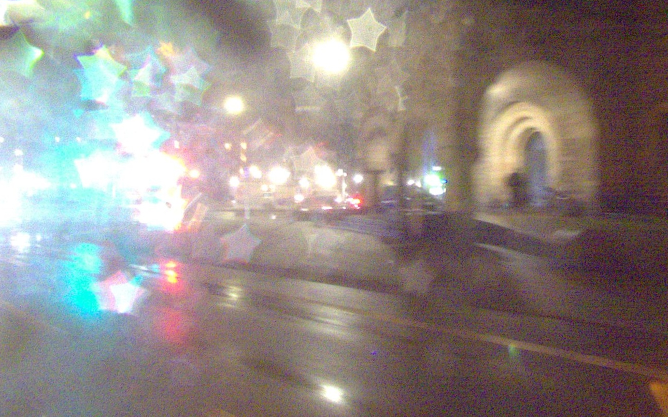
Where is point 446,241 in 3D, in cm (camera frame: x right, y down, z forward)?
(285, 80, 1294)

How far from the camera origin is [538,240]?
36.0 ft

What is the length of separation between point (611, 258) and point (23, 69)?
61.7 m

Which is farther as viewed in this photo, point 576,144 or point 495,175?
point 495,175

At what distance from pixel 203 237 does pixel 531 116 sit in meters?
12.8

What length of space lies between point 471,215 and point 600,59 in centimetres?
719

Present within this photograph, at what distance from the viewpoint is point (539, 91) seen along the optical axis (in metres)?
17.8

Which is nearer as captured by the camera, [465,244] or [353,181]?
[465,244]

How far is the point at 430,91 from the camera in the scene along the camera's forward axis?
15559mm

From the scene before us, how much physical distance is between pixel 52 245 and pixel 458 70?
500 inches

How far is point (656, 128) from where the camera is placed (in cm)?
1613

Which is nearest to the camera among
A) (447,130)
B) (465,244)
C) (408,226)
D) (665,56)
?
(465,244)

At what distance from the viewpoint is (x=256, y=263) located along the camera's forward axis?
10.6 metres

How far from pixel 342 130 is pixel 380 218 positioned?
2174 inches

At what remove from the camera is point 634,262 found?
8.33m

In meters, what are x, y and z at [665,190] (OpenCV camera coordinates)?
(10.40, -0.55, 15.93)

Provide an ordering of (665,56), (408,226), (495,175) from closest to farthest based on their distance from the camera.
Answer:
(408,226), (665,56), (495,175)

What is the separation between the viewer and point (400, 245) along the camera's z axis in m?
12.5

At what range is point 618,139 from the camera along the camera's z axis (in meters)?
16.4

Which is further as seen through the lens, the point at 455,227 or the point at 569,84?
the point at 569,84

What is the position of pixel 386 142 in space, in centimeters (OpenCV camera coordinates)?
(206, -248, 1996)

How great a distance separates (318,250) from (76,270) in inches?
195

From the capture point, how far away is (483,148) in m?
14.6
